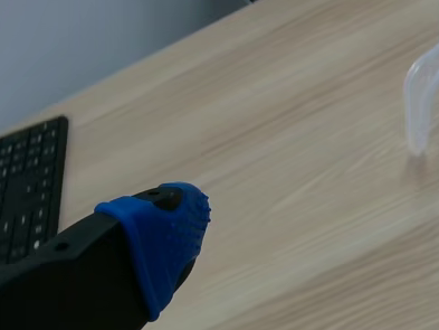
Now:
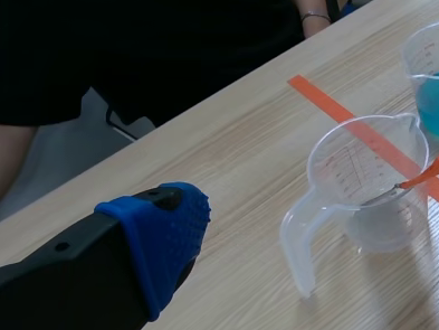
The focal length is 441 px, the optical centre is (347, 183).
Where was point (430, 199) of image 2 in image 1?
out of view
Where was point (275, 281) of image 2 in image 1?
[387, 138]
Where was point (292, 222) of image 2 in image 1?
[419, 71]
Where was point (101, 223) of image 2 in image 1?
on the gripper
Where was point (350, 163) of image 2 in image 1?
out of view
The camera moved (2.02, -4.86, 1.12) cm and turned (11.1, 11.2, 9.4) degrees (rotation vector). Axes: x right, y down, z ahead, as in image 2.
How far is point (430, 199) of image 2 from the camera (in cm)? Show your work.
In image 1: out of view, so can't triangulate
Depth: about 40.4 cm
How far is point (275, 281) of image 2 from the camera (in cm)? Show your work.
In image 1: (387, 138)
Lens distortion: small
Without the rotation = (387, 138) rotated by (-11.1, -11.2, -9.4) degrees = (300, 225)
Shift in y = 225 - 281 = -56 px
Pixels from centre = 225 - 183 = 42 px
Depth = (focal length * move down - pixels from centre * move ahead) / shift = (441 * (-4.86) - 42 * 1.12) / (-56) = (-2143.26 - 47.04) / (-56) = -2190.3 / (-56) = 39.1 cm
